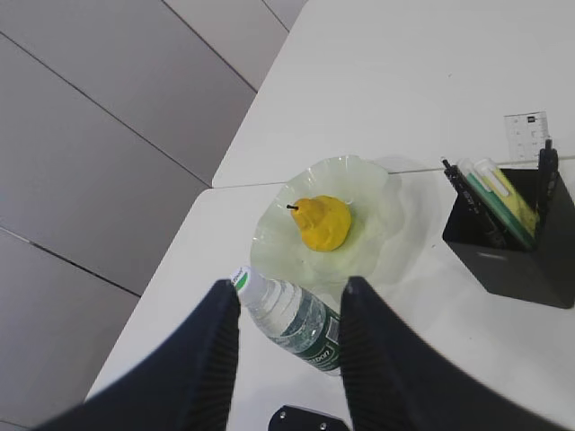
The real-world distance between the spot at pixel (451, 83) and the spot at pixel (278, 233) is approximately 32.8 centimetres.
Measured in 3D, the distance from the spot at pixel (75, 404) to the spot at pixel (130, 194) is 59.8 centimetres.
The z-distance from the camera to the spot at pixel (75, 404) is 121.6 centimetres.
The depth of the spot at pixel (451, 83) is 63.6 centimetres.
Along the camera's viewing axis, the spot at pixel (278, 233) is 63.9 centimetres out.
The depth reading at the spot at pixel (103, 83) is 129.9 centimetres.
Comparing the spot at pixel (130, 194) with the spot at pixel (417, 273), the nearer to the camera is the spot at pixel (417, 273).
